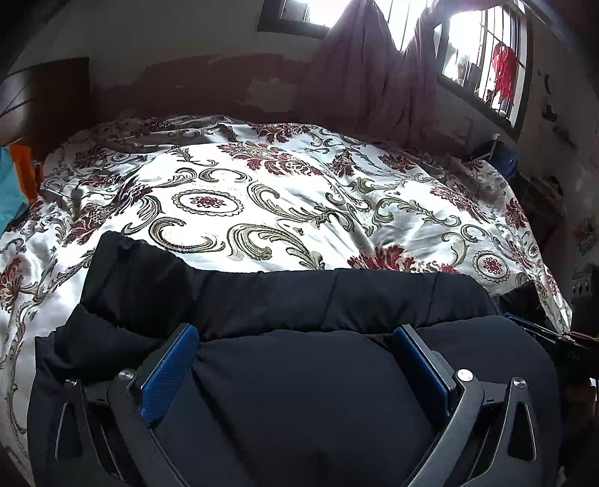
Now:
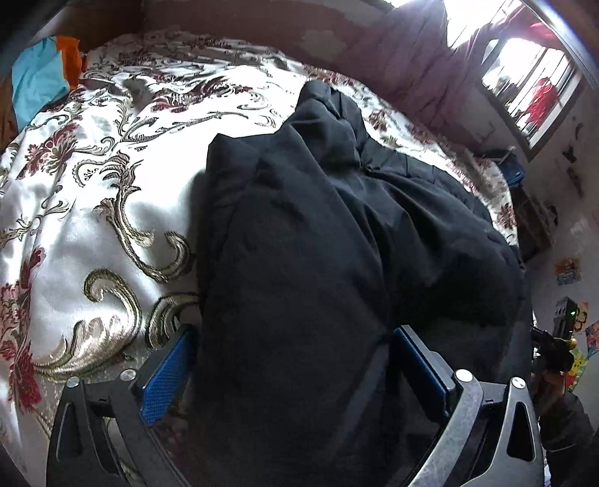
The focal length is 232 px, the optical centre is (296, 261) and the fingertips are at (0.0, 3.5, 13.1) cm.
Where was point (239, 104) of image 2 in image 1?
[126, 223]
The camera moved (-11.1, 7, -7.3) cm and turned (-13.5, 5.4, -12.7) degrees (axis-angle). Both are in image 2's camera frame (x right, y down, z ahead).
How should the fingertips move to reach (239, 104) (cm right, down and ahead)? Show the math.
Match in image 1: (126, 223)
Lens distortion: too large to triangulate
Estimated depth ≈ 23.2 cm
Right of the camera ≈ -7.1 cm
Down from the camera ≈ -19.4 cm
From the fingertips = (right, down, depth) - fingertips = (-7.1, -19.4, 23.2) - (0.0, 3.5, 13.1) = (-7.1, -22.9, 10.1) cm
Between the fingers? no
